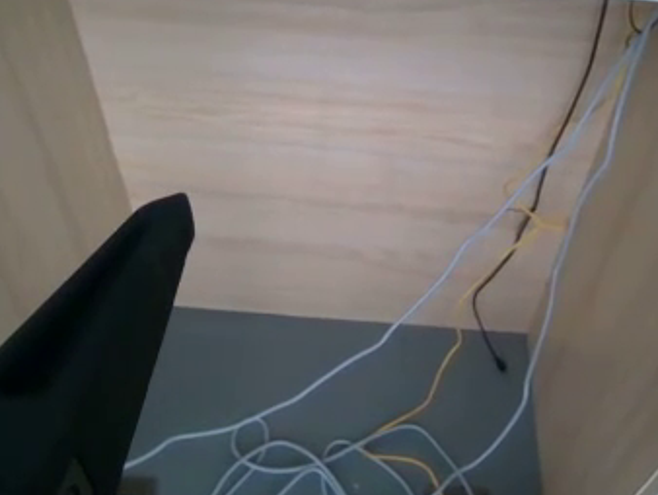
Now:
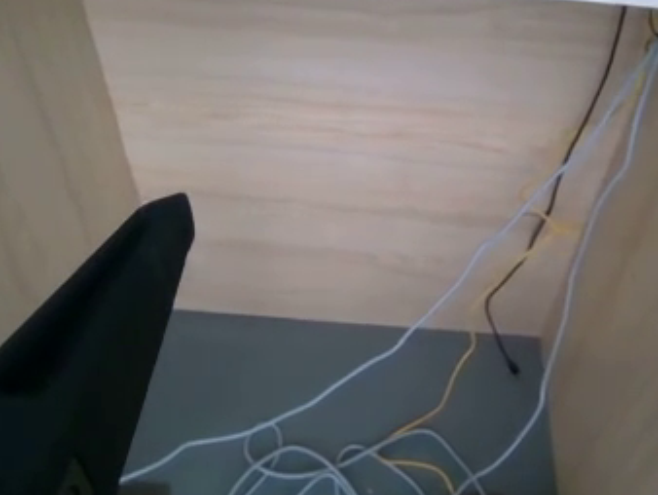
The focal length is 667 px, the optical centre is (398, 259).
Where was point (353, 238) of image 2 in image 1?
[339, 234]
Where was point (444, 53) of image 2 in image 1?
[428, 49]
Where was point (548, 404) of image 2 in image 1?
[532, 399]
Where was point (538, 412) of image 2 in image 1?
[522, 407]
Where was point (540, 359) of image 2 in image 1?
[526, 355]
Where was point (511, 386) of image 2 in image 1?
[498, 382]
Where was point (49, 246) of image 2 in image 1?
[33, 240]
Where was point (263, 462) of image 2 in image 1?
[250, 457]
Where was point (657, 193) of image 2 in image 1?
[637, 188]
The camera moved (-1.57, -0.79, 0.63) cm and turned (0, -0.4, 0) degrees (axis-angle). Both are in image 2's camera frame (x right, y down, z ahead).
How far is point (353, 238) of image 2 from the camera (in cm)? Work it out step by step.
Match in image 1: (339, 234)
Lens distortion: small
Corrected for the turn = (339, 234) rotated by (0, 0.4, 0) degrees = (344, 234)
Shift in x = 344 - 353 = -9 px, too small to triangulate
Depth: about 115.8 cm
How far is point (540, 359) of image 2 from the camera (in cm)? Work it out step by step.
Match in image 1: (526, 355)
Lens distortion: small
Corrected for the turn = (526, 355) rotated by (0, 0.4, 0) degrees = (531, 355)
Shift in x = 531 - 540 = -9 px, too small to triangulate
Depth: about 129.2 cm
